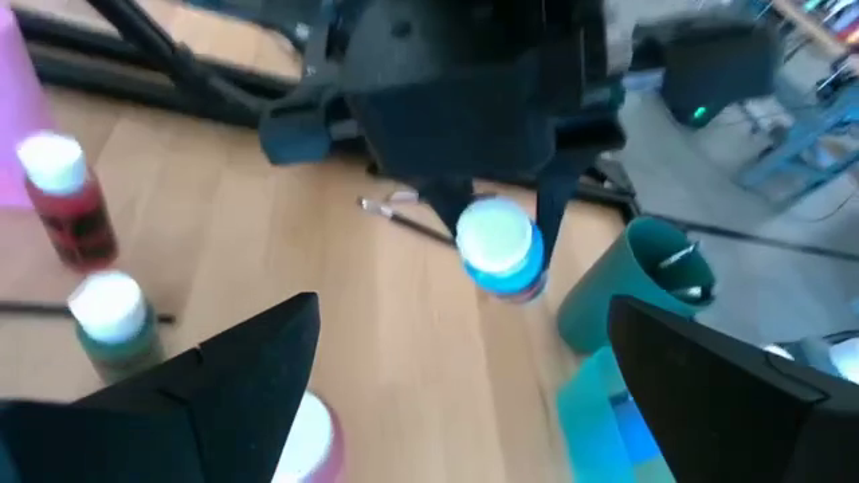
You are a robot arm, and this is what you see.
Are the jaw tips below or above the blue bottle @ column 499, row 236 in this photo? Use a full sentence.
The jaw tips appear below the blue bottle @ column 499, row 236 in the photo.

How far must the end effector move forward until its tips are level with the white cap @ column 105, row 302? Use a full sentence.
Along the gripper's pointing direction, the white cap @ column 105, row 302 lies ahead of the fingertips by 8.0 centimeters.

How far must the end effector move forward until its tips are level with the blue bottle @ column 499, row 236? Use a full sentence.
Along the gripper's pointing direction, the blue bottle @ column 499, row 236 lies ahead of the fingertips by 4.8 centimeters.

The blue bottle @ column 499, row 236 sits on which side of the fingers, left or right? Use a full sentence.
Measured against the claw, the blue bottle @ column 499, row 236 lies right.

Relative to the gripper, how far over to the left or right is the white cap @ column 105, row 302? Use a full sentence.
The lateral move that lines the hand up with the white cap @ column 105, row 302 is 15.9 centimeters to the left.

